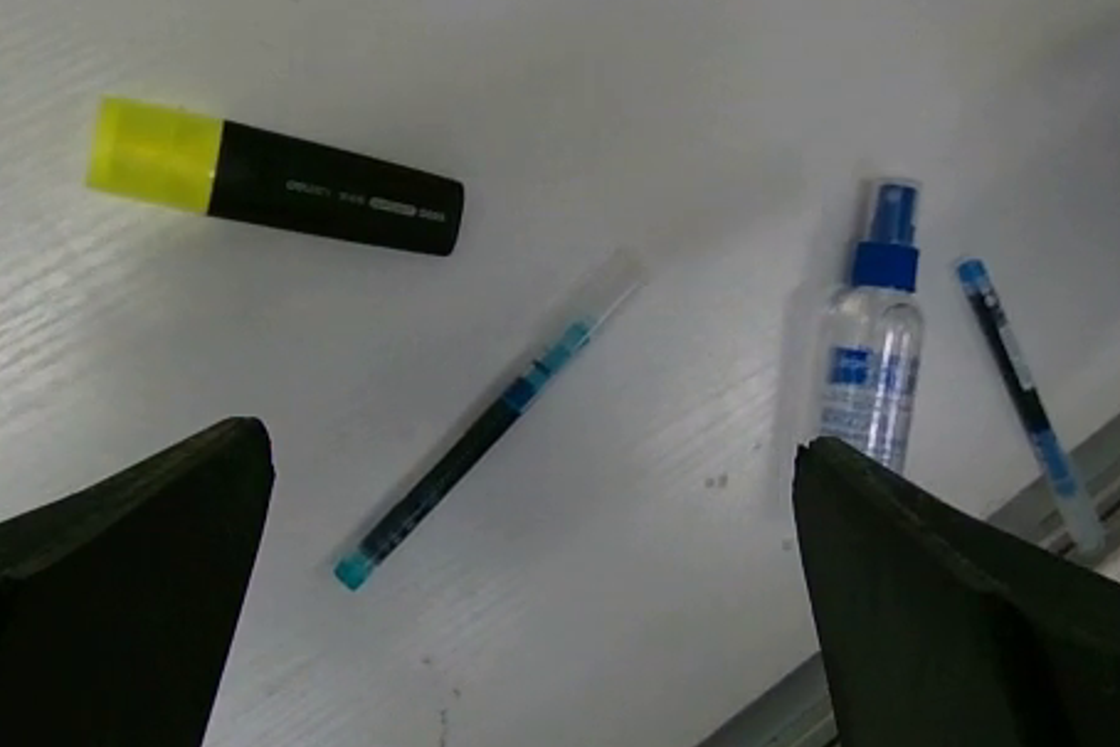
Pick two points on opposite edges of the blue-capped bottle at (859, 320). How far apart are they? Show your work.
Real size ~ 3.7 cm
Edge pixels: (822, 316), (924, 328)
Size in the image = sqrt((924 - 822)**2 + (328 - 316)**2) = 103 px
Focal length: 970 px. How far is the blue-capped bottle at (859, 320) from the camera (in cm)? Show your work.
Depth = focal length * real size / size in the image = 970 * 3.7 / 103 = 34.8 cm
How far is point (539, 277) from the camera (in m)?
0.32
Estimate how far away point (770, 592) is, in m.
0.36
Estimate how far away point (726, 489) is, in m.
0.35
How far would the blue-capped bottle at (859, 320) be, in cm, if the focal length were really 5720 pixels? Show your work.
Depth = focal length * real size / size in the image = 5720 * 3.7 / 103 = 205.5 cm
